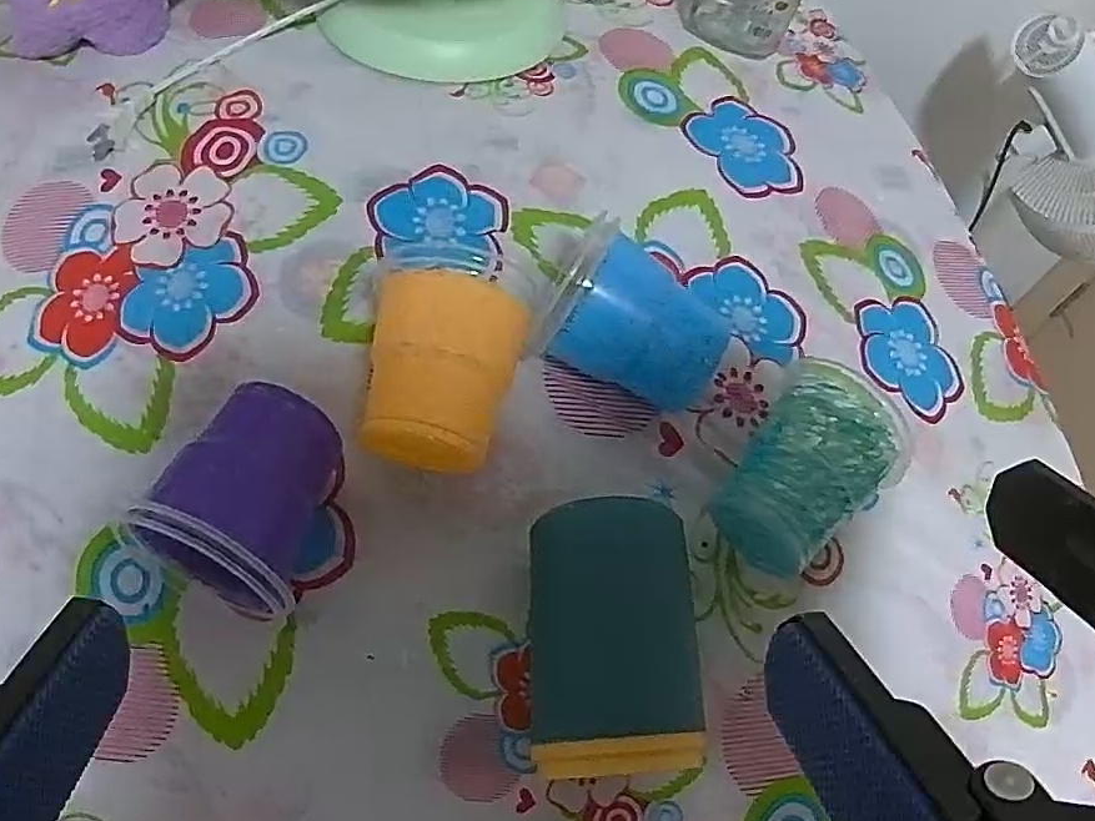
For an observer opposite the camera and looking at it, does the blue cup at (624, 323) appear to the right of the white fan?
yes

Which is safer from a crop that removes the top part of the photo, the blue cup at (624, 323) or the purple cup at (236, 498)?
the purple cup

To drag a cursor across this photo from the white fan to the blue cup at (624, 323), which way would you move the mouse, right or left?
left

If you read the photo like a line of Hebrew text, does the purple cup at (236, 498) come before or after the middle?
after

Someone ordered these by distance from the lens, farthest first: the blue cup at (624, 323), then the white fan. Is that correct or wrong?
wrong

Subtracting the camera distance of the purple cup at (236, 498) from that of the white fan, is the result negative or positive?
positive

